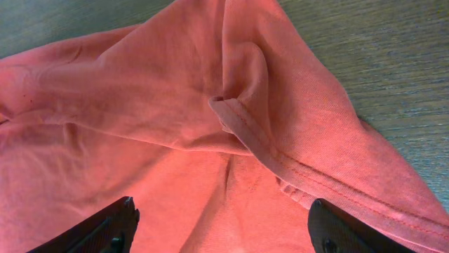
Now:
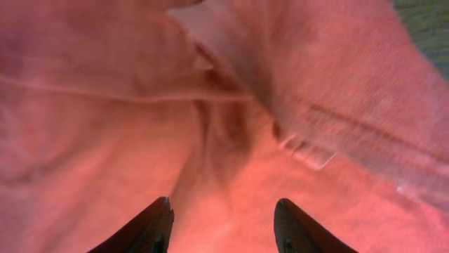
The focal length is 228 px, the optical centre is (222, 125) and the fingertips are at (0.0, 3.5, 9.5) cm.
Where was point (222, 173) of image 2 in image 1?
[237, 207]
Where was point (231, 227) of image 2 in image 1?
[242, 251]
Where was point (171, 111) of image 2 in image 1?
[203, 159]
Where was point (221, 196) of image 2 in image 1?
[235, 225]
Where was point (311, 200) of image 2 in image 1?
[305, 234]
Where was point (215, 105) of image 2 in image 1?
[234, 157]
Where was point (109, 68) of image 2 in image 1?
[162, 125]
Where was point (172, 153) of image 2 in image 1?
[201, 189]
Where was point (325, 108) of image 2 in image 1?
[308, 165]
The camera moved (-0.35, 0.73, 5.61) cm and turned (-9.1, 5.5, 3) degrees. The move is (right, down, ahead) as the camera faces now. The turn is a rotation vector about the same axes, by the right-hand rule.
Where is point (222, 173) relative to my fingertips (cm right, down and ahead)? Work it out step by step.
Match in image 1: (237, 207)
Lens distortion: small
Without the rotation = (237, 207) rotated by (9.1, -5.5, -3) degrees = (218, 168)
Parallax in y = 168 − 173 = -5 px, too small to triangulate
Estimated depth ≈ 14.0 cm
Right of the camera = (x − centre x) × depth ÷ focal length = (222 − 222) × 14.0 ÷ 228 = 0.0 cm
Down from the camera = (y − centre y) × depth ÷ focal length = (173 − 125) × 14.0 ÷ 228 = 2.9 cm
Offset = (right, down, depth) − fingertips = (0.0, 2.9, 14.0) − (0.0, 3.5, 9.5) = (0.0, -0.6, 4.5) cm
Between the fingers? no
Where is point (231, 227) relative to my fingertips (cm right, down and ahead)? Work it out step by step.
Match in image 1: (242, 251)
Lens distortion: small
Without the rotation = (242, 251) rotated by (9.1, -5.5, -3) degrees = (225, 206)
Parallax in y = 206 − 227 = -21 px
Pixels from centre = 206 − 125 = 81 px
Depth = (focal length × move down − pixels from centre × move ahead) ÷ parallax = (228 × 0.73 − 81 × 5.61) ÷ (-21) = (166.44 − 454.41) ÷ (-21) = -287.97 ÷ (-21) = 13.7 cm
Right of the camera = (x − centre x) × depth ÷ focal length = (231 − 222) × 13.7 ÷ 228 = 0.5 cm
Down from the camera = (y − centre y) × depth ÷ focal length = (227 − 125) × 13.7 ÷ 228 = 6.1 cm
Offset = (right, down, depth) − fingertips = (0.5, 6.1, 13.7) − (0.0, 3.5, 9.5) = (0.5, 2.6, 4.2) cm
Between the fingers? no
